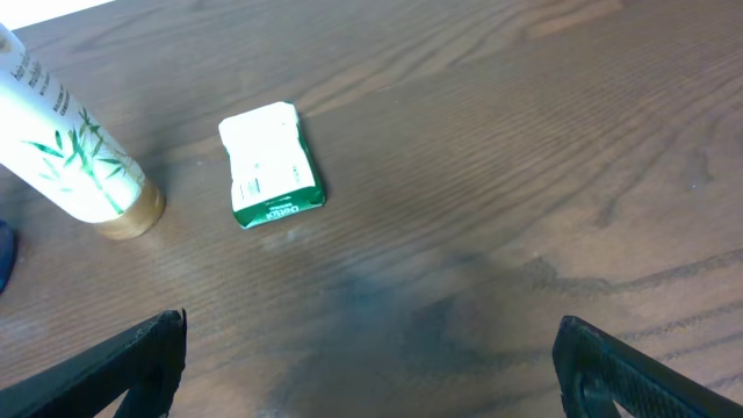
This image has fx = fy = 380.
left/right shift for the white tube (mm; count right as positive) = -160
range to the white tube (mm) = 195
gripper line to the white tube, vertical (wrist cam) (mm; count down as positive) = -16
